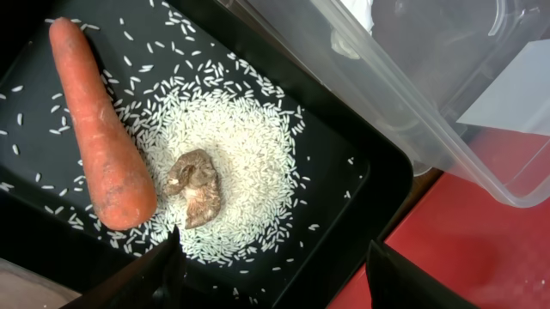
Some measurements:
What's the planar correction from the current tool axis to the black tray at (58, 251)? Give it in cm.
left by 13.5 centimetres, down by 5.8 centimetres
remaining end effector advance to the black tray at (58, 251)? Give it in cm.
5.7 centimetres
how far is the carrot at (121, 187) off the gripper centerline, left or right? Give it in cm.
left by 8.8 centimetres
